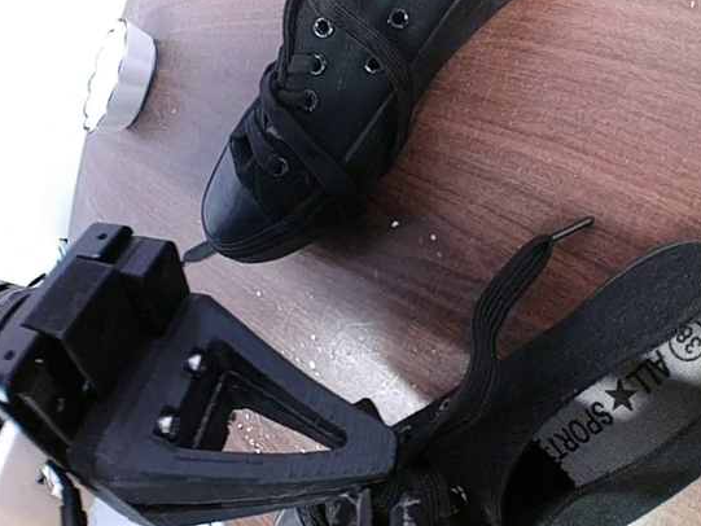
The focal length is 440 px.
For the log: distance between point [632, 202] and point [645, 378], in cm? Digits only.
6.2
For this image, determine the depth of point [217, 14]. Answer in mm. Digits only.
337
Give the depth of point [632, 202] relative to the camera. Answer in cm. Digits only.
13.2
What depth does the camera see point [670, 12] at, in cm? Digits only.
11.7
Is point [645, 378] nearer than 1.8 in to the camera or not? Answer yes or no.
no
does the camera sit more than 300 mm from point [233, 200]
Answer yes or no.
no
